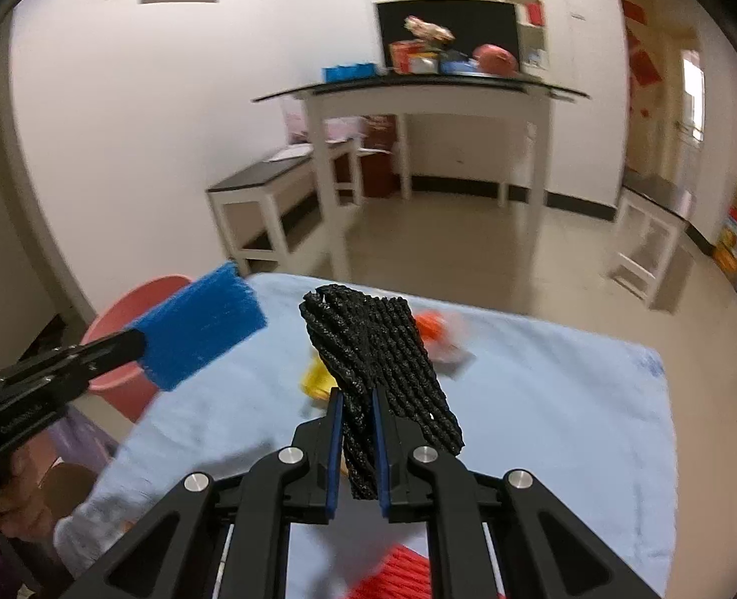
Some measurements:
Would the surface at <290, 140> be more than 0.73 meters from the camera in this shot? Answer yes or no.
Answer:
yes
